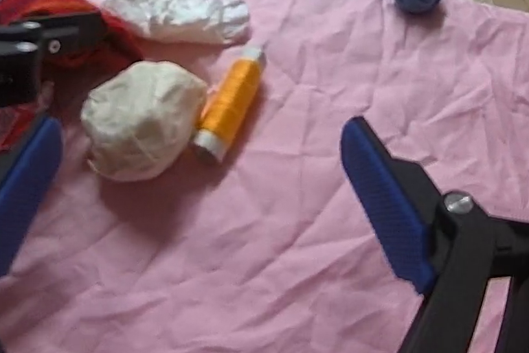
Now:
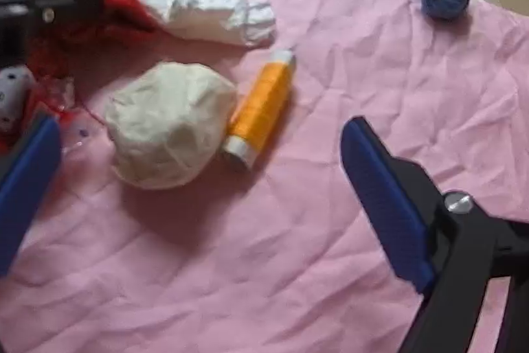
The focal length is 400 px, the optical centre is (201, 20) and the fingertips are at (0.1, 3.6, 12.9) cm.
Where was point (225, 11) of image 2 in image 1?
[199, 12]
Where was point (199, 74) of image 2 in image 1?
[166, 71]
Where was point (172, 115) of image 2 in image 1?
[140, 109]
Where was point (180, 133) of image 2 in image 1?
[147, 126]
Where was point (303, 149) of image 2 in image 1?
[273, 142]
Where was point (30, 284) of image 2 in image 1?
[14, 275]
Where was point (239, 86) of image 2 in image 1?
[213, 83]
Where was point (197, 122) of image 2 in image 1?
[164, 115]
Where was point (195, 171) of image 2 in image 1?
[164, 163]
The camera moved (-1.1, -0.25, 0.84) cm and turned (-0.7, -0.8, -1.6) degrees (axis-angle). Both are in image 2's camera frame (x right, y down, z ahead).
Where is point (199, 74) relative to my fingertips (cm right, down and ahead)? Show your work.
In image 1: (166, 71)
Lens distortion: small
With the camera's turn undone = (166, 71) rotated by (0.7, 0.8, 1.6) degrees = (170, 65)
Shift in x = 170 - 199 = -29 px
Pixels from centre = 170 - 201 = -31 px
Depth = (focal length * move right - pixels from centre * move ahead) / shift = (400 * (-1.1) - (-31) * 0.84) / (-29) = (-440 - (-26.04)) / (-29) = -413.96 / (-29) = 14.3 cm
Right of the camera = (x - centre x) * depth / focal length = (199 - 201) * 14.3 / 400 = -0.1 cm
Down from the camera = (y - centre y) * depth / focal length = (74 - 20) * 14.3 / 400 = 1.9 cm
Offset = (right, down, depth) - fingertips = (-0.1, 1.9, 14.3) - (0.1, 3.6, 12.9) = (-0.2, -1.7, 1.4) cm
Between the fingers? no
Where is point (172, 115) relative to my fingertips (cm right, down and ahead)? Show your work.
In image 1: (140, 109)
Lens distortion: small
With the camera's turn undone = (140, 109) rotated by (0.7, 0.8, 1.6) degrees = (143, 102)
Shift in x = 143 - 172 = -29 px
Pixels from centre = 143 - 201 = -58 px
Depth = (focal length * move right - pixels from centre * move ahead) / shift = (400 * (-1.1) - (-58) * 0.84) / (-29) = (-440 - (-48.72)) / (-29) = -391.28 / (-29) = 13.5 cm
Right of the camera = (x - centre x) * depth / focal length = (172 - 201) * 13.5 / 400 = -1.0 cm
Down from the camera = (y - centre y) * depth / focal length = (115 - 20) * 13.5 / 400 = 3.2 cm
Offset = (right, down, depth) - fingertips = (-1.0, 3.2, 13.5) - (0.1, 3.6, 12.9) = (-1.1, -0.4, 0.6) cm
Between the fingers? maybe
